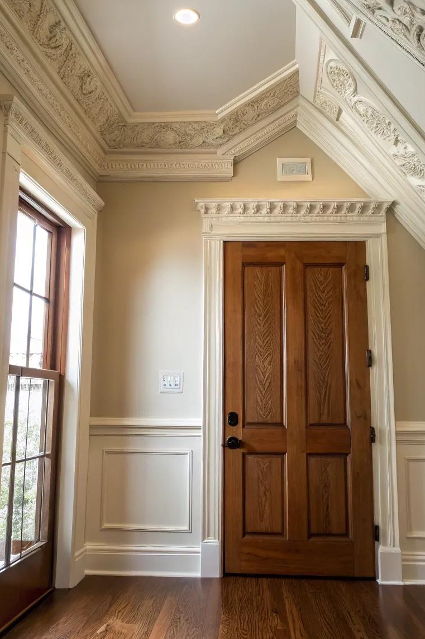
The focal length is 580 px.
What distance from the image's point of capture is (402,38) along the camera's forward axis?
7.18 feet

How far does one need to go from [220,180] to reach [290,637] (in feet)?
8.76

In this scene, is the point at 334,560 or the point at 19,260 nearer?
the point at 19,260

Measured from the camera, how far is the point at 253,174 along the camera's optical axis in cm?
388

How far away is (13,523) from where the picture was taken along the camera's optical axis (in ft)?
9.14

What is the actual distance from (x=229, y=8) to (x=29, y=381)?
211 centimetres

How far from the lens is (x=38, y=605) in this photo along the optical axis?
302 cm

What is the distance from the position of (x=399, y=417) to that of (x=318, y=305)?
2.75ft

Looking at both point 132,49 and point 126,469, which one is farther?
point 126,469

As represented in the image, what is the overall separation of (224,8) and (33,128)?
1110mm

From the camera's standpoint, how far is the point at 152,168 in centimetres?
386

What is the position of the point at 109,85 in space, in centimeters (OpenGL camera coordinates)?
(-59, 135, -329)

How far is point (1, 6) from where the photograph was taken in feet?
7.70

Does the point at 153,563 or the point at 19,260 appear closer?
the point at 19,260

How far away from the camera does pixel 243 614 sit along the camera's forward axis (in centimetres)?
291

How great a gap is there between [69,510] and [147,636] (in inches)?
36.3

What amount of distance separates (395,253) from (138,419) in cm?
193

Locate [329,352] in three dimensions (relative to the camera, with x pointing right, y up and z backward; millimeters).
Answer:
(729, -205, -3620)

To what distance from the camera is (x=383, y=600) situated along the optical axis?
3119mm

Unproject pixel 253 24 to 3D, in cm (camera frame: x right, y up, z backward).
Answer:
(21, 153, -295)

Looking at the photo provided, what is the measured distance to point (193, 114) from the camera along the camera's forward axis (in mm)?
3723
